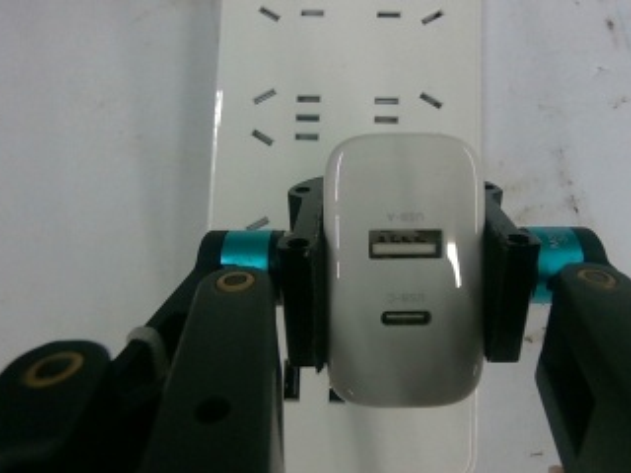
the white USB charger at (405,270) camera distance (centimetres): 9.0
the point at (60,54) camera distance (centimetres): 18.3
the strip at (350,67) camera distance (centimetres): 13.9
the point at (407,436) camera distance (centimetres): 12.7
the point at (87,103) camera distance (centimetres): 18.0
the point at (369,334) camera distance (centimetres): 9.1
